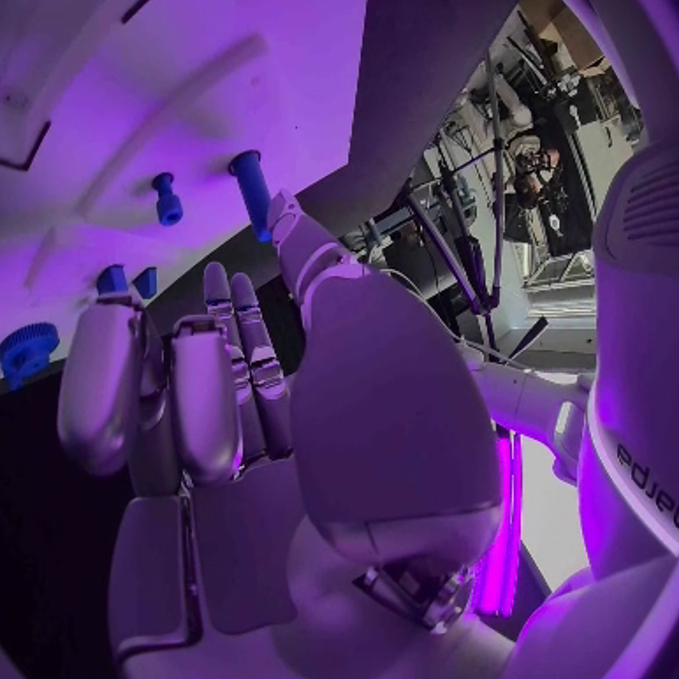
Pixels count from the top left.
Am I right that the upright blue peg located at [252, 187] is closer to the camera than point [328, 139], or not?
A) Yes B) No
A
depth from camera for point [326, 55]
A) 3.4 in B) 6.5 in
A
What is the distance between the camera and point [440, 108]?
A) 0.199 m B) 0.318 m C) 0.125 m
A
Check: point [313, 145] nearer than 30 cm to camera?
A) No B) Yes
B
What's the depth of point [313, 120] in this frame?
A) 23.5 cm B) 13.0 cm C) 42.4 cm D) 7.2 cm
B
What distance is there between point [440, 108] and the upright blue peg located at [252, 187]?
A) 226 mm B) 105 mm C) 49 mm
A
